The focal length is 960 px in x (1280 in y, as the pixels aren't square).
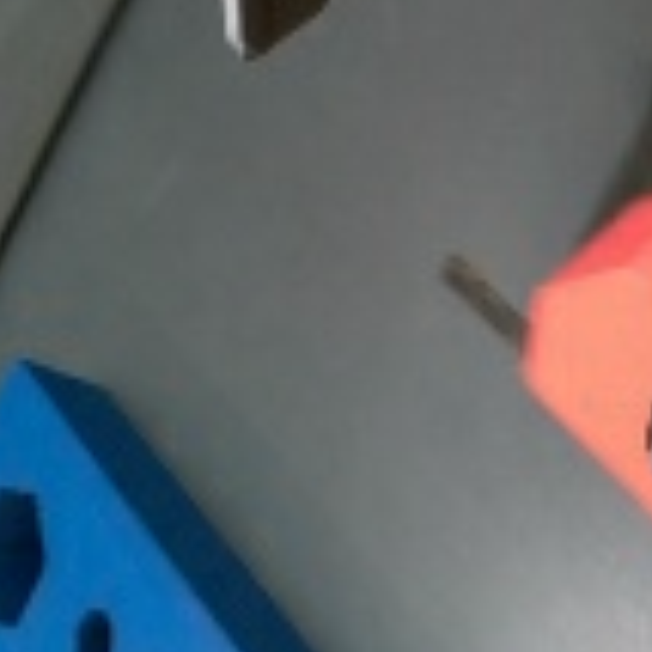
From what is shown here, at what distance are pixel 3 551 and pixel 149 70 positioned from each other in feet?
0.58

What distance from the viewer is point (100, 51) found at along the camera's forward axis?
1.578 ft

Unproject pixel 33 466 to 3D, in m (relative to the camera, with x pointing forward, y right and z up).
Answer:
(0.382, -0.114, -0.042)

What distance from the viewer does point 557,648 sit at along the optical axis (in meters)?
0.31

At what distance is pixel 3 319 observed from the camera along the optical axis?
0.48 m

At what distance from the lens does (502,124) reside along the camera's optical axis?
1.180 feet

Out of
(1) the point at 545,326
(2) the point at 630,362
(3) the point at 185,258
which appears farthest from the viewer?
(3) the point at 185,258

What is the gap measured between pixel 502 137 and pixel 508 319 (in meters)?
0.10

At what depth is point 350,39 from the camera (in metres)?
0.40

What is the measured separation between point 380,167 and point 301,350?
6.3 centimetres

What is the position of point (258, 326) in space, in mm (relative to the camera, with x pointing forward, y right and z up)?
(401, -27, 0)

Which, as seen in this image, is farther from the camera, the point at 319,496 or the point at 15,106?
the point at 15,106

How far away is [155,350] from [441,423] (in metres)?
0.14

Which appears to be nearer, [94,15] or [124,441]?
[124,441]

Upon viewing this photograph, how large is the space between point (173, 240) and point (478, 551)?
18.1 centimetres

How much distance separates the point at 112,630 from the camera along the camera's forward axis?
0.37 m

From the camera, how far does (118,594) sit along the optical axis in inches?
13.72

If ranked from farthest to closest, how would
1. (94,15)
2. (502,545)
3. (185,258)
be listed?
(94,15) → (185,258) → (502,545)

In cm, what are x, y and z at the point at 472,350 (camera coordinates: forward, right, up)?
(34.9, 5.4, -0.7)

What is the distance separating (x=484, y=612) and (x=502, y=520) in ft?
0.08

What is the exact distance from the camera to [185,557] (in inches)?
13.83

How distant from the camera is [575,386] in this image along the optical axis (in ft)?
0.81
